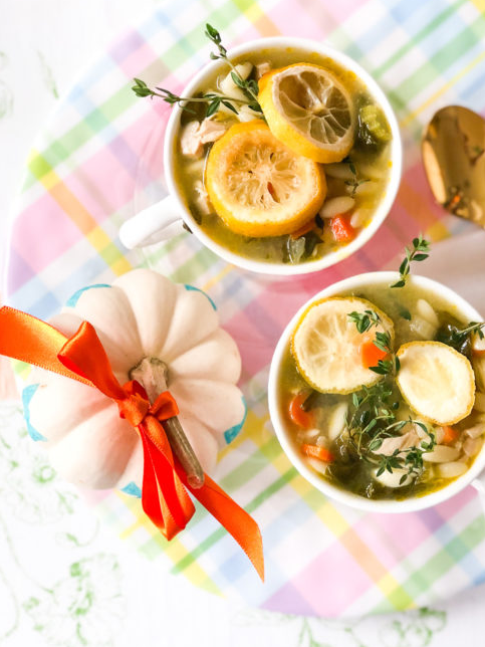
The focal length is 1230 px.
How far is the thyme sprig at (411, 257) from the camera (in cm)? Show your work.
Edges: (425, 239), (391, 288)
Actual span ≈ 2.3 cm
Apparent span = √((425 - 391)² + (288 - 239)²) = 60 px
Distance from the camera = focal length · actual span / apparent span = 1230 · 2.3 / 60 = 47.1 cm
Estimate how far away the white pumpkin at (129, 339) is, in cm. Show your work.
Edges: (139, 268), (139, 493)
Actual span ≈ 9.4 cm
Apparent span = 493 - 268 = 225 px
Distance from the camera = focal length · actual span / apparent span = 1230 · 9.4 / 225 = 51.4 cm
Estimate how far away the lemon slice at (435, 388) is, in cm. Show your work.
Edges: (435, 341), (436, 425)
Actual span ≈ 3.4 cm
Apparent span = √((436 - 435)² + (425 - 341)²) = 84 px
Distance from the camera = focal length · actual span / apparent span = 1230 · 3.4 / 84 = 49.8 cm
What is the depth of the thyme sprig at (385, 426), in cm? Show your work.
Edges: (353, 393), (419, 478)
Actual span ≈ 4.3 cm
Apparent span = √((419 - 353)² + (478 - 393)²) = 108 px
Distance from the camera = focal length · actual span / apparent span = 1230 · 4.3 / 108 = 49.0 cm
